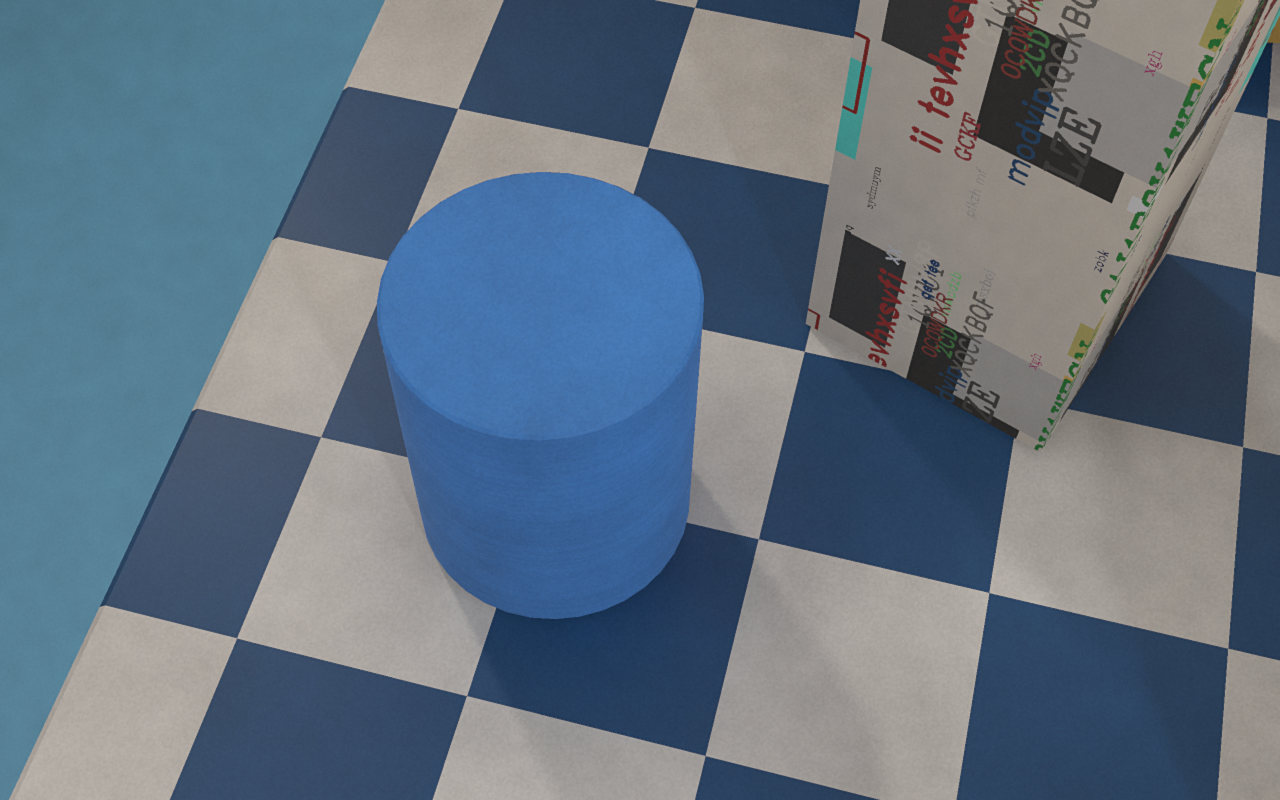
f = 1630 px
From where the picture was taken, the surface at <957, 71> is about 30.8 cm away.
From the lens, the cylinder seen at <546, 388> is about 29.8 cm away.
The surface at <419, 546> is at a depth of 37.0 cm.
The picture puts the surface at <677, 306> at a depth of 30.8 cm.
